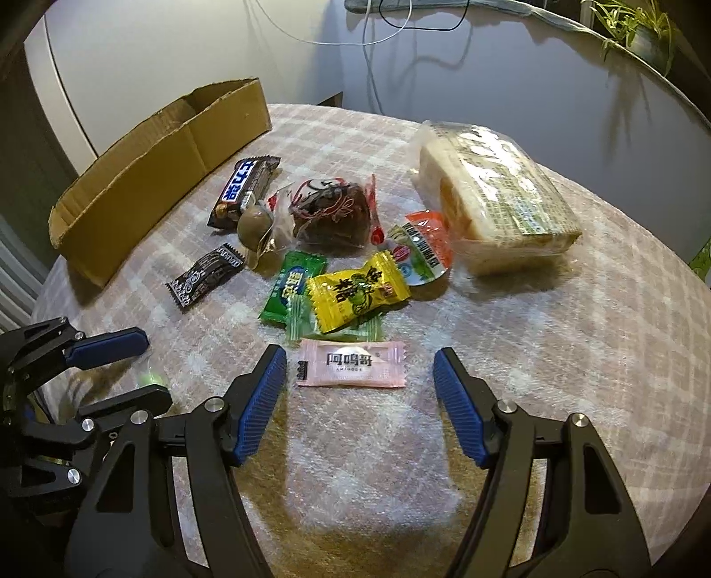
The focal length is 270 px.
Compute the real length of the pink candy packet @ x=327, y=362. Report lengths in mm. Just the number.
48

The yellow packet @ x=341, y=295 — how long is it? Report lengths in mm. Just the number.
45

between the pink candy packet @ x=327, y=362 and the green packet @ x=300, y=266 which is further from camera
green packet

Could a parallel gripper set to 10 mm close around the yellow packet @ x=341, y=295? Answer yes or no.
No

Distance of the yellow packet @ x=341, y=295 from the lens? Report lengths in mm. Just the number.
130

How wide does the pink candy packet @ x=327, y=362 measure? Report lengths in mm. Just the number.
20

